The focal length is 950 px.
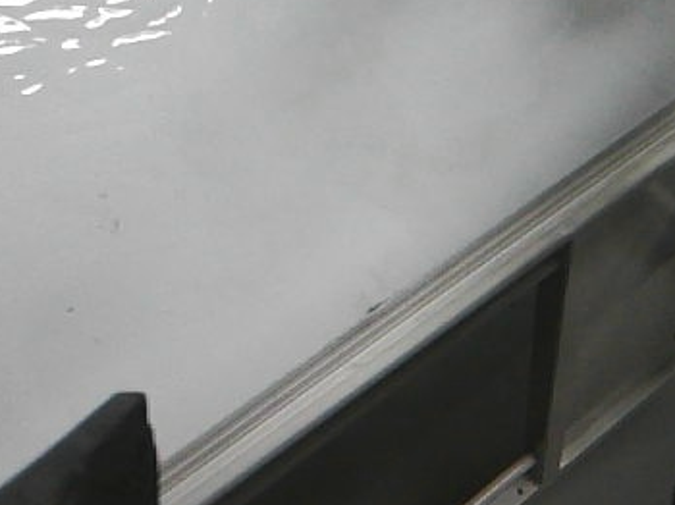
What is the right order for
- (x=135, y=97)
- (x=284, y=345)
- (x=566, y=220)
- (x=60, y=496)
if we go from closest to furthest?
1. (x=60, y=496)
2. (x=135, y=97)
3. (x=284, y=345)
4. (x=566, y=220)

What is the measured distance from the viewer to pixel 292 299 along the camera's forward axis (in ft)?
0.97

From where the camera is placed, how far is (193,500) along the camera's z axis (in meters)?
0.29

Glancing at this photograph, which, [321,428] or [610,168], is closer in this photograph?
[321,428]

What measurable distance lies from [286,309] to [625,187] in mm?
130

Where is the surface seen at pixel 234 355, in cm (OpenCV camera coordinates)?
(-3.1, 3.1, 29.1)

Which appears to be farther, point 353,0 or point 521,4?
point 521,4

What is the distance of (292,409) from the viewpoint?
0.30 m

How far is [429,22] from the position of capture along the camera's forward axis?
291 mm

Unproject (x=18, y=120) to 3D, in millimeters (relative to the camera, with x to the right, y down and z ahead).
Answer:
(-81, -34, 252)

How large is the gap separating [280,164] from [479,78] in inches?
2.85

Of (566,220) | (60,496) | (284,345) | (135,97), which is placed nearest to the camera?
(60,496)

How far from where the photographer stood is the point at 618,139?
1.087 ft

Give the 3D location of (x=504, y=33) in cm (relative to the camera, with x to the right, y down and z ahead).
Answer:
(5.4, -7.1, 30.2)

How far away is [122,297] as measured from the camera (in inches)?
10.76

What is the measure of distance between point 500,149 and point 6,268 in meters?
0.15

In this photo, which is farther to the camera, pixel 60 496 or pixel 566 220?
pixel 566 220

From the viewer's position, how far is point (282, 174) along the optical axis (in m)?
0.28

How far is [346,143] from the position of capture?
0.950 feet

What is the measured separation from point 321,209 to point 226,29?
61 millimetres

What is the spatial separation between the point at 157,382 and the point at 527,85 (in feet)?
0.49

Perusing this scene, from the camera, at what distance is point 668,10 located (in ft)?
1.07

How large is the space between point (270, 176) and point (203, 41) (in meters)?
0.04
